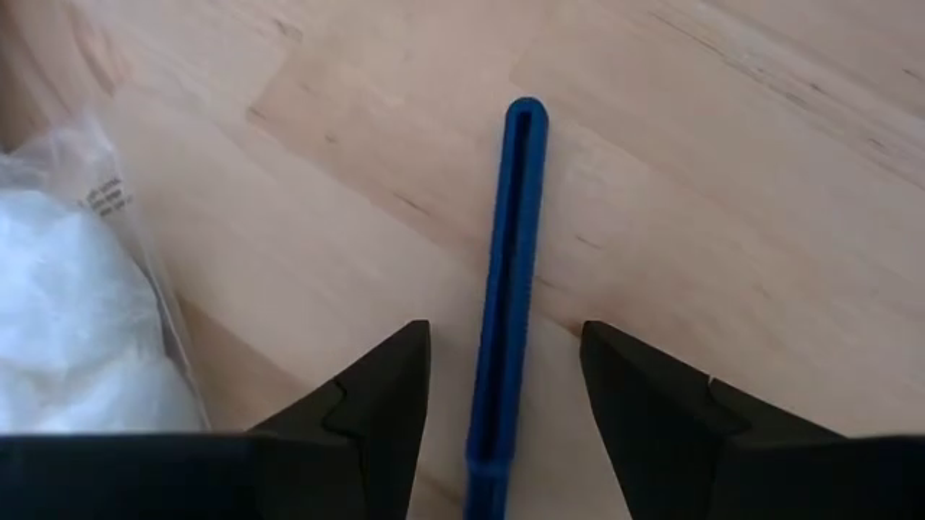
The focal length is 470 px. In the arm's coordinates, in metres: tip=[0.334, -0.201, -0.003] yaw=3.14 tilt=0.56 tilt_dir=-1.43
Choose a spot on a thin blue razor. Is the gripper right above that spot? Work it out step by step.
Thin blue razor: at (515, 289)
Spot straight below the gripper: (509, 345)
Offset right in the image ≈ 0.002 m
Offset up in the image ≈ 0.013 m
Image right, in the arm's axes = (cos(yaw), sin(yaw)) = (cos(3.14), sin(3.14)) = (-1.000, 0.002)
Image up, in the arm's axes = (-sin(yaw), cos(yaw)) = (-0.002, -1.000)
Move = offset right × image right + offset up × image up = 0.002 × (-1.000, 0.002) + 0.013 × (-0.002, -1.000) = (-0.002, -0.013) m
Goal = tip + move = (0.334, -0.201) + (-0.002, -0.013) = (0.332, -0.214) m
Distance to move = √((-0.002)² + (-0.013)²) = 0.013 m
Lined up (within 0.02 m)? 0.013 < 0.02, so yes
